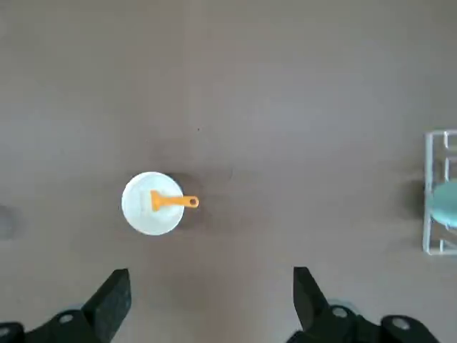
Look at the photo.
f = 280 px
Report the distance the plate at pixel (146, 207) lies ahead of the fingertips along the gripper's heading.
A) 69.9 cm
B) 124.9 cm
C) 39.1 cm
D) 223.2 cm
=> C)
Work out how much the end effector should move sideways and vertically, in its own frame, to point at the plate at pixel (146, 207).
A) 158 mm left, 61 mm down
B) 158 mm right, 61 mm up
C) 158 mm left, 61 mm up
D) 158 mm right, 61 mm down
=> A)
